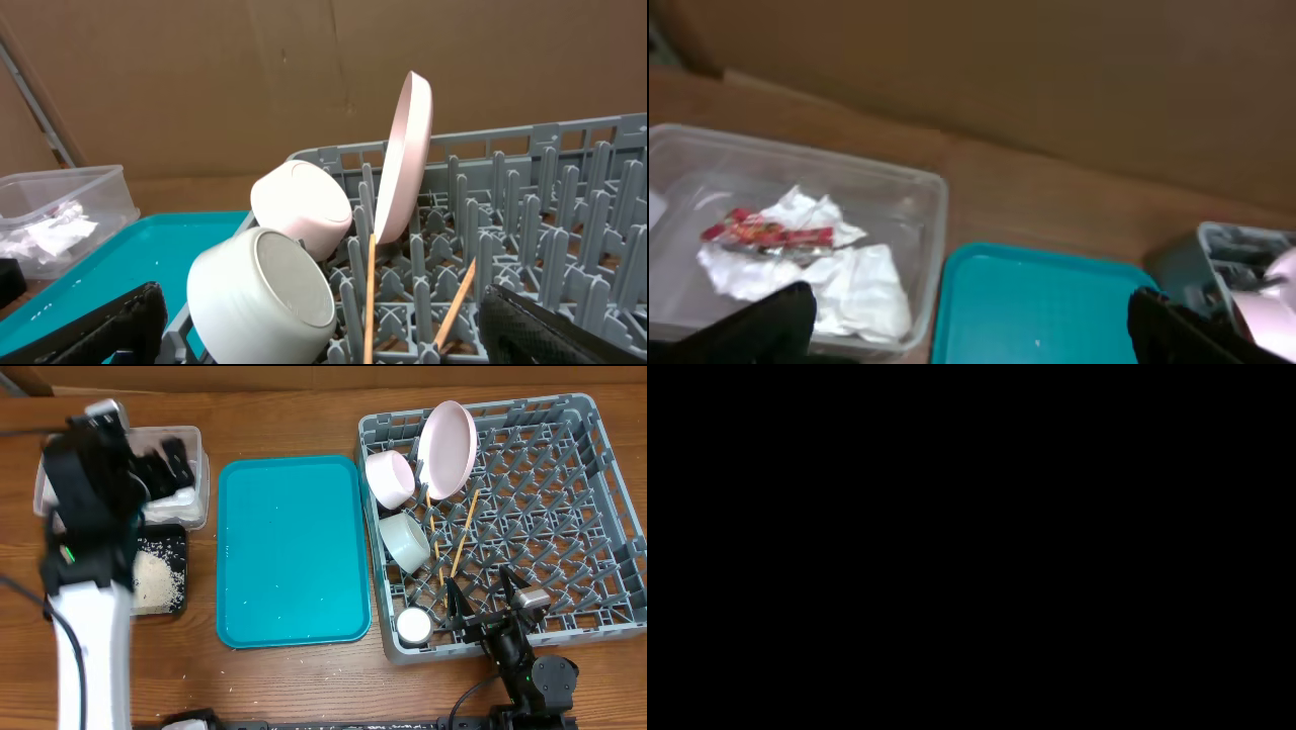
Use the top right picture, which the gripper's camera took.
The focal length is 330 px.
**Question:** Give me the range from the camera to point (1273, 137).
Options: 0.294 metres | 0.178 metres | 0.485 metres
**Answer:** 0.485 metres

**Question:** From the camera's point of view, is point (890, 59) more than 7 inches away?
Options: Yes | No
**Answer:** Yes

